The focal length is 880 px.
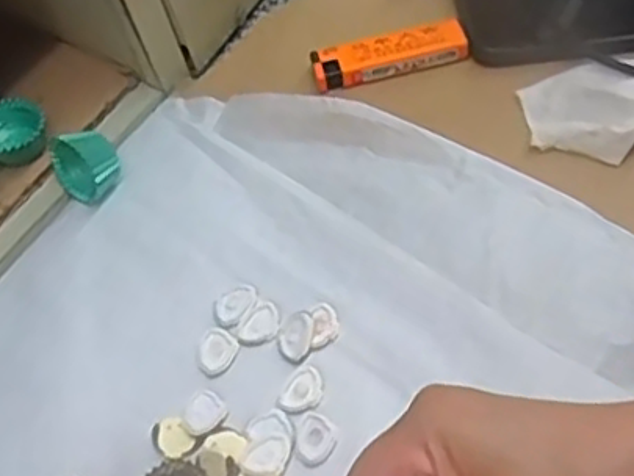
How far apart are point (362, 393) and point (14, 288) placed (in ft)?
0.54

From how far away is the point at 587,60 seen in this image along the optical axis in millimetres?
426

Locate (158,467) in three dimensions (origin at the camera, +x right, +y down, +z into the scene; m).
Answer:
(-0.058, 0.086, 0.352)

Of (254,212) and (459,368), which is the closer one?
(459,368)

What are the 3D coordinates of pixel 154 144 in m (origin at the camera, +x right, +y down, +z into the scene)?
(-0.078, -0.046, 0.437)

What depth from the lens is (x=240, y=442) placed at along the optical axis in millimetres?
352

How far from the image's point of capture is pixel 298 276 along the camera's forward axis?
0.39 meters

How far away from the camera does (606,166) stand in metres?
0.39

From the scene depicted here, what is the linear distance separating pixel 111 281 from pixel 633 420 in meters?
0.23

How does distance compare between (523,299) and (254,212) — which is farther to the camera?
(254,212)

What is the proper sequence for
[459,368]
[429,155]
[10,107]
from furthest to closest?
[10,107] → [429,155] → [459,368]

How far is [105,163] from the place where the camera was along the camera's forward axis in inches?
16.38

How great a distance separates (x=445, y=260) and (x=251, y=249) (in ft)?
0.29

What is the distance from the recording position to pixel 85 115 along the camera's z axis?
0.46 m

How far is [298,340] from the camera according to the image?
1.211 feet

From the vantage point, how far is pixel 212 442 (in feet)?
1.16

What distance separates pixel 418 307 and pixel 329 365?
0.04 m

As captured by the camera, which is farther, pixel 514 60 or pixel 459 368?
pixel 514 60

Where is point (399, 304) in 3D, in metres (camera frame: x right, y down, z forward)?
(0.035, 0.027, 0.369)

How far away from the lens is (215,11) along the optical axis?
18.34 inches

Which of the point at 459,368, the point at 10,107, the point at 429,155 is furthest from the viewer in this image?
the point at 10,107

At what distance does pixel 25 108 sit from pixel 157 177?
2.91 inches

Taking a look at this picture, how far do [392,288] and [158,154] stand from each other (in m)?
0.14
